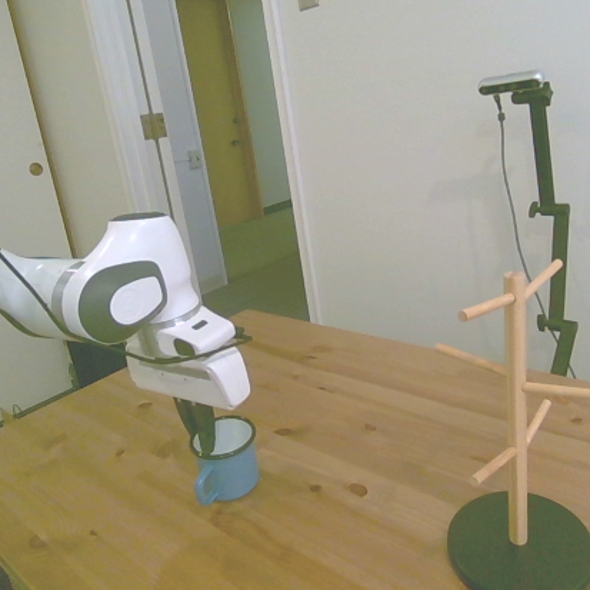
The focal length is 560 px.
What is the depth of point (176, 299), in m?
0.69
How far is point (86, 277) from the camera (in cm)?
59.8
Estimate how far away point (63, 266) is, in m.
0.64
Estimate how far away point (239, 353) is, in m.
0.71
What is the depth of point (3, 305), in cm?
63.2
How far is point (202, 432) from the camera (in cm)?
76.3
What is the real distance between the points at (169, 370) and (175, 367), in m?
0.01
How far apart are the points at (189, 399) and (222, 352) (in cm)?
10.9
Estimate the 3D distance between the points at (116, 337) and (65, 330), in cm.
5.6
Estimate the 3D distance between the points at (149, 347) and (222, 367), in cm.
9.8
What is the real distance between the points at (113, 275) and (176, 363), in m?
0.18
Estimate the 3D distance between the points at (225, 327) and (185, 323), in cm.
4.9
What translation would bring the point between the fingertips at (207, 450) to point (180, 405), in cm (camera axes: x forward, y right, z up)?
-2.4, -3.2, 7.1
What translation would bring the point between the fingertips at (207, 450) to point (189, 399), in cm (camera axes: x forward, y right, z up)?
-4.0, -1.6, 8.3
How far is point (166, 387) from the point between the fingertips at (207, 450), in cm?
11.3
